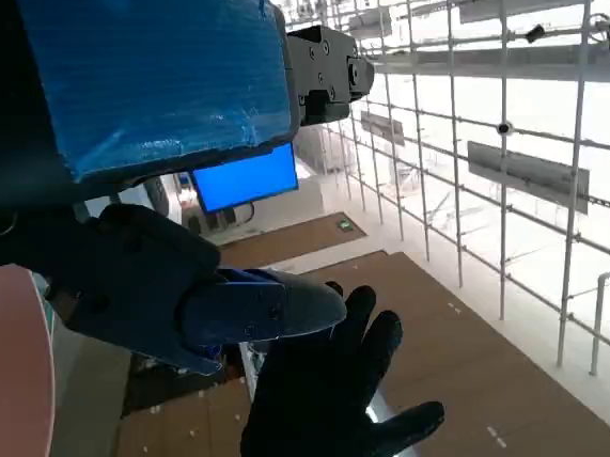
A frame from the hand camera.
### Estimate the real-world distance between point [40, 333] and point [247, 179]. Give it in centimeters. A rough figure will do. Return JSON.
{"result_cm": 120}

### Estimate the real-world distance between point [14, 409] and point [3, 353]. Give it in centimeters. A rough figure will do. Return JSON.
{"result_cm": 4}

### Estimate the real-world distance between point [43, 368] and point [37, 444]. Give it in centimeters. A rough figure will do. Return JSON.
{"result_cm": 5}

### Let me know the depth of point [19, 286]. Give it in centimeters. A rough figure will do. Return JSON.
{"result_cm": 29}

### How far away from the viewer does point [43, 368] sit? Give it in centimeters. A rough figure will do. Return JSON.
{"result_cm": 29}

